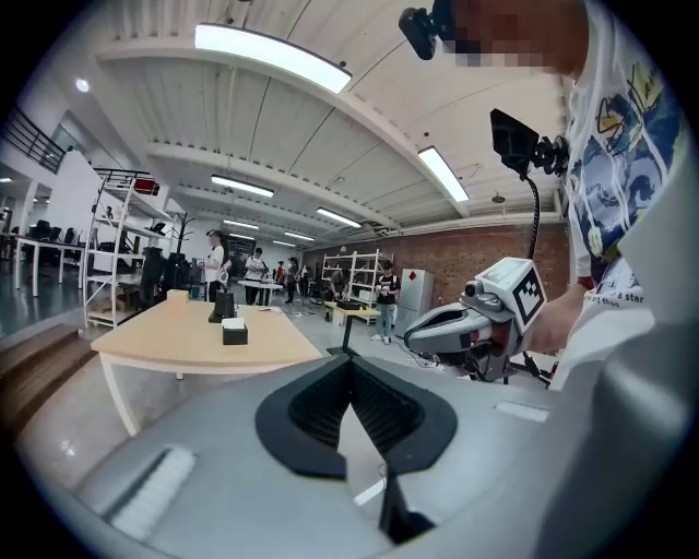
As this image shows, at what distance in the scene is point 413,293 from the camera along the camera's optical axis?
323.5 cm

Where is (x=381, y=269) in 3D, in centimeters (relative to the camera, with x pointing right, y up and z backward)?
(92.2, 18.4, -438.5)

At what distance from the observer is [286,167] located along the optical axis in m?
2.517

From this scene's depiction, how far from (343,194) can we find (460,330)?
144.14 inches

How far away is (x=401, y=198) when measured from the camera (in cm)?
309.6

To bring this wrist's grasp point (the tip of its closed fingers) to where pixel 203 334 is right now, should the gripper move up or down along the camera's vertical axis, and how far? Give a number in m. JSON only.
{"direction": "down", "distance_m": 0.242}

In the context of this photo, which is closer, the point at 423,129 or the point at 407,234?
the point at 423,129

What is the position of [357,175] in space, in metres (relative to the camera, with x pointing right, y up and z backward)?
(0.176, 1.742, -2.586)

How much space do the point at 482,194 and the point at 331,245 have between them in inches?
185.75

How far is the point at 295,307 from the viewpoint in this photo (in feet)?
15.936

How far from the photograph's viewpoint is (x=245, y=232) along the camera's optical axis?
5126 mm

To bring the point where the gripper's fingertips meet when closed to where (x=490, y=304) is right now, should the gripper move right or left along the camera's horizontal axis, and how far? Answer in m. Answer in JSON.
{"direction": "right", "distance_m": 0.166}

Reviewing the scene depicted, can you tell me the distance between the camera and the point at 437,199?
281.1 centimetres

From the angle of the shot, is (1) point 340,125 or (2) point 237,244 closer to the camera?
(1) point 340,125

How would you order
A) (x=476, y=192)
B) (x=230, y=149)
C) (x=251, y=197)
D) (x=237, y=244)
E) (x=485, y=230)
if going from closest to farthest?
(x=230, y=149), (x=476, y=192), (x=485, y=230), (x=251, y=197), (x=237, y=244)

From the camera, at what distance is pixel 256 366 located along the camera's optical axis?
1.896 ft

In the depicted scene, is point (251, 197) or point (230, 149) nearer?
point (230, 149)

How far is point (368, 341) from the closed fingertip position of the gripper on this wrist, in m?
3.131

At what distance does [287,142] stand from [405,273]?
3.201m

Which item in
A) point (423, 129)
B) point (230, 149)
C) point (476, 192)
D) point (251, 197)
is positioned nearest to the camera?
point (423, 129)

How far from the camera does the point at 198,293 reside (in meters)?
3.603

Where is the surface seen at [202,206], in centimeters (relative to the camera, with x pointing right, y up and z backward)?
(-488.5, 233.4, -425.3)

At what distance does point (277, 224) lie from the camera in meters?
5.328

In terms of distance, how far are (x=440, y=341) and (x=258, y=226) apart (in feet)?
20.260

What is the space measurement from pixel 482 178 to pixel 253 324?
3.310m

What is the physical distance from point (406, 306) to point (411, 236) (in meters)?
1.908

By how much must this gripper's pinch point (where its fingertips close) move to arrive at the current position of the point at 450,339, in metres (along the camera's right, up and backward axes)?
(0.112, -0.020, -0.057)
